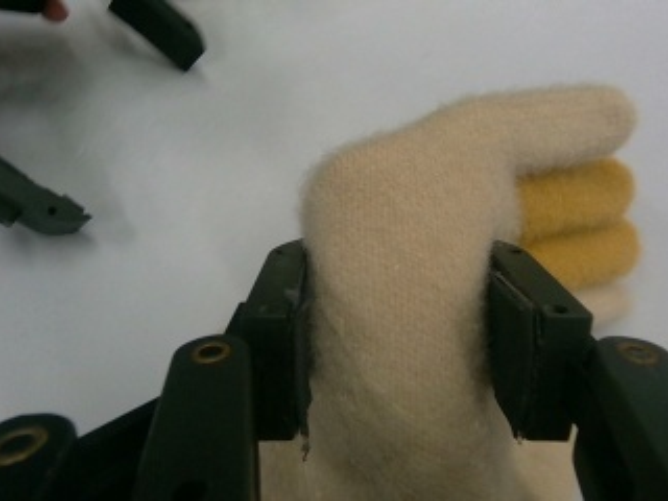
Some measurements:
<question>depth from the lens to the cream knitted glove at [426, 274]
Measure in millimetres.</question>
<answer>About 90 mm</answer>
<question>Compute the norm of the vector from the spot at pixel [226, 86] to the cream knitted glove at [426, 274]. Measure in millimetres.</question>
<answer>About 162 mm</answer>
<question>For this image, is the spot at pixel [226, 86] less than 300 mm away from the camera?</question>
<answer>Yes</answer>
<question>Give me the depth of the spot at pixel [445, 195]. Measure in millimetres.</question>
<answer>About 101 mm</answer>
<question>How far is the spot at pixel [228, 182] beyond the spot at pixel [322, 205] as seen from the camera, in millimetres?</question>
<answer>About 89 mm</answer>
